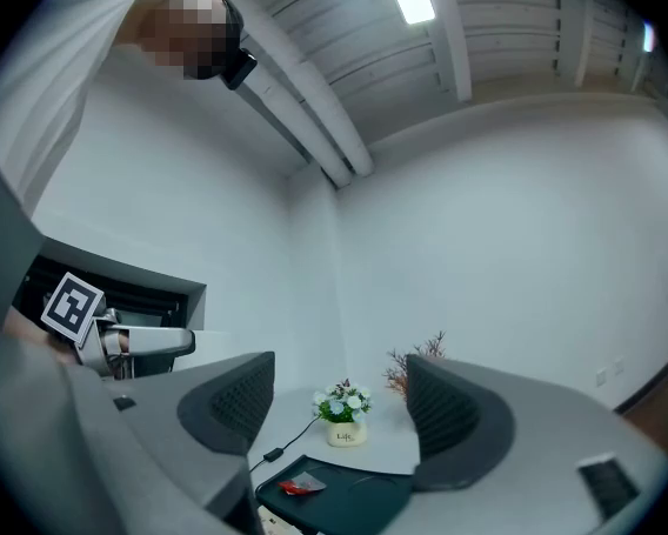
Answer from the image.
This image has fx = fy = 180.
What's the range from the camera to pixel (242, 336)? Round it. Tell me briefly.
80 cm or so.
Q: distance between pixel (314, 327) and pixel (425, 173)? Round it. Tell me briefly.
They're about 135 cm apart.
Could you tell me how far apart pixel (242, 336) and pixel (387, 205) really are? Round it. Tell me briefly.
They're about 127 cm apart.
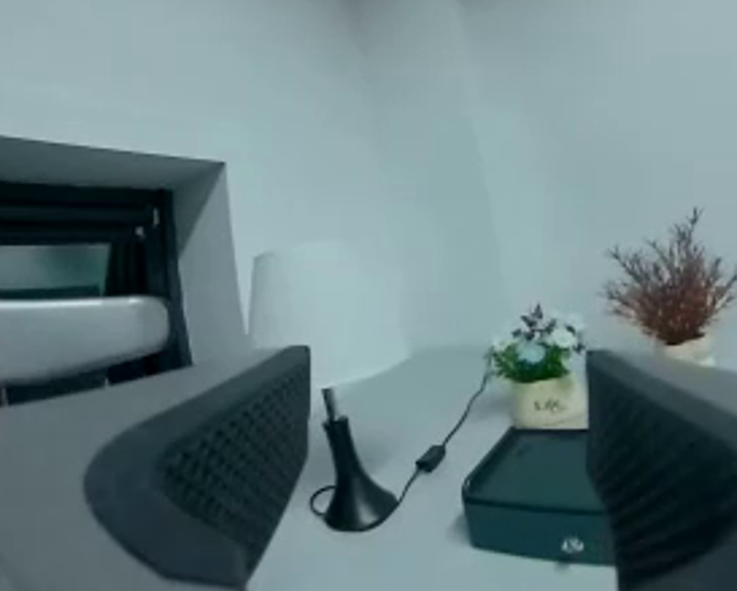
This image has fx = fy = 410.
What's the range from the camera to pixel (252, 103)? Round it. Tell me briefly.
95 cm or so.
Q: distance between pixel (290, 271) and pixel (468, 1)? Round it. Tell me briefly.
They're about 131 cm apart.
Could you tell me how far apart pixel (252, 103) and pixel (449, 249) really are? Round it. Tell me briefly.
They're about 70 cm apart.
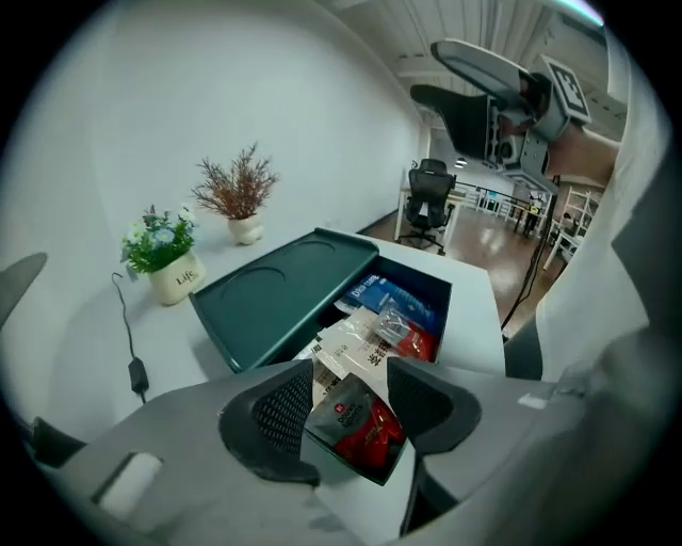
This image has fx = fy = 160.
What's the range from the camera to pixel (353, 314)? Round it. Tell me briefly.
18 cm or so.
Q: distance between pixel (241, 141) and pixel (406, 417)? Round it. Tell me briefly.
They're about 126 cm apart.
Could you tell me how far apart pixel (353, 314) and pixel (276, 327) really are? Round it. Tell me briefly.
They're about 8 cm apart.
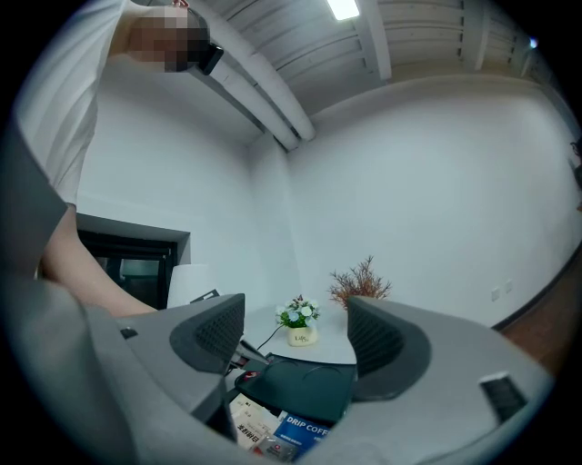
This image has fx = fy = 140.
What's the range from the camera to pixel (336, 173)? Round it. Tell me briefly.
115 cm or so.
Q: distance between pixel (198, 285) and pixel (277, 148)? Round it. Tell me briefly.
They're about 144 cm apart.
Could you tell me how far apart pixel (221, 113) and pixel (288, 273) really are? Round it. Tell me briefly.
They're about 167 cm apart.
